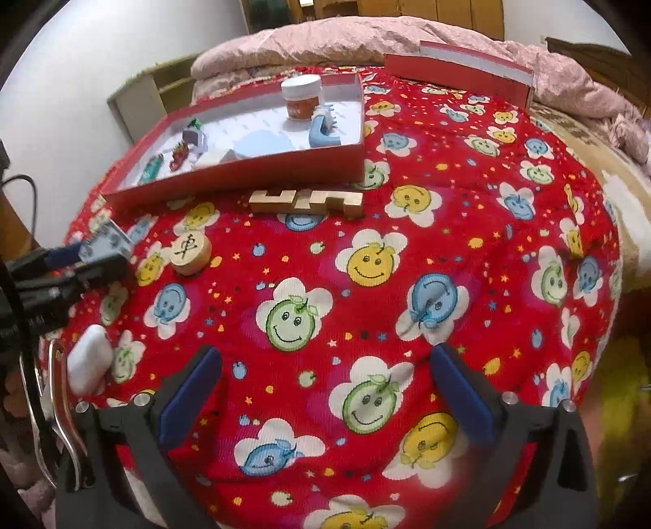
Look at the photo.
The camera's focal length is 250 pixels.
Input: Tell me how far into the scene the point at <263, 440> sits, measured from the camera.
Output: 96 millimetres.
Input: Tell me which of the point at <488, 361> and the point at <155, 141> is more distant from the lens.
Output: The point at <155, 141>.
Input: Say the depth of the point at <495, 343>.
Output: 97 millimetres.
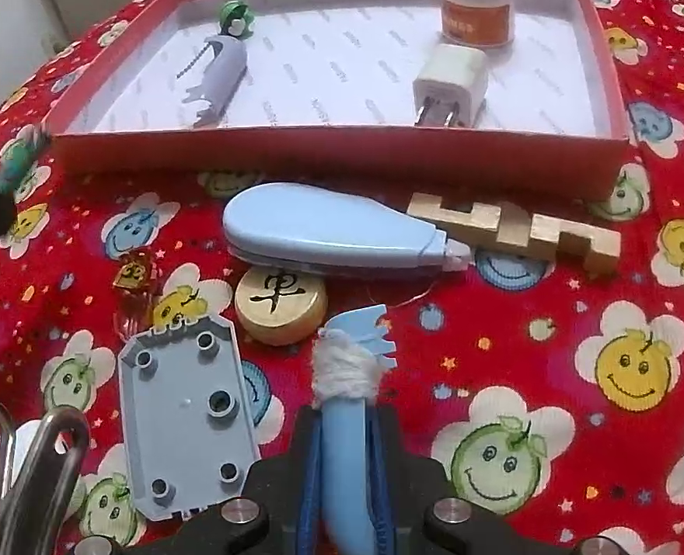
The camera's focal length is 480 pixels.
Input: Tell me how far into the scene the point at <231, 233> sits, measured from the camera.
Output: 158 millimetres.
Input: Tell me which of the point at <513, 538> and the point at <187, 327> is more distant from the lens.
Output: The point at <187, 327>.
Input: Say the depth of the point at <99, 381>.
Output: 165 millimetres.
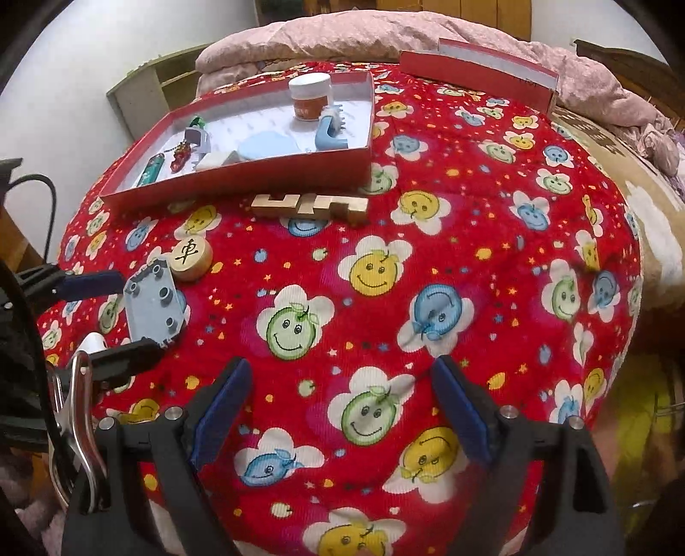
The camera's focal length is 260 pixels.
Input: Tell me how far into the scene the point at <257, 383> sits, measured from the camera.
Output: 120 millimetres.
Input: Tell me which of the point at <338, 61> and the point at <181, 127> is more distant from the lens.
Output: The point at <338, 61>.
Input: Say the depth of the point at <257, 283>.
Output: 145 millimetres.
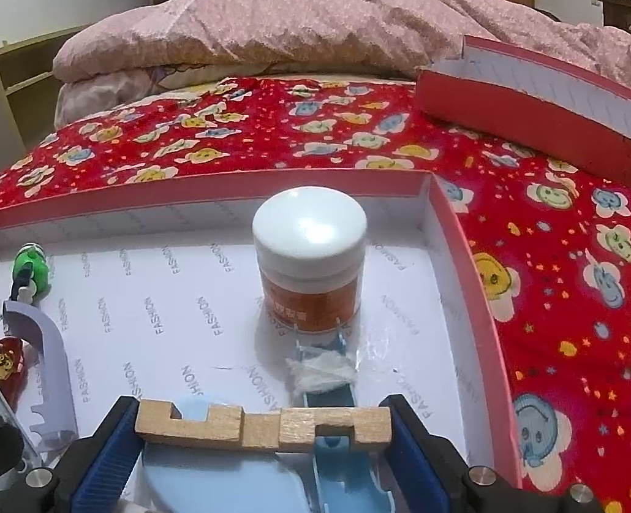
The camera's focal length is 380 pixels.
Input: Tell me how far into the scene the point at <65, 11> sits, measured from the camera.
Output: 1473 millimetres.
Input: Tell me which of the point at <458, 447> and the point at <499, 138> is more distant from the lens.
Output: The point at <499, 138>.
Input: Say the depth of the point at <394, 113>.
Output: 361 millimetres.
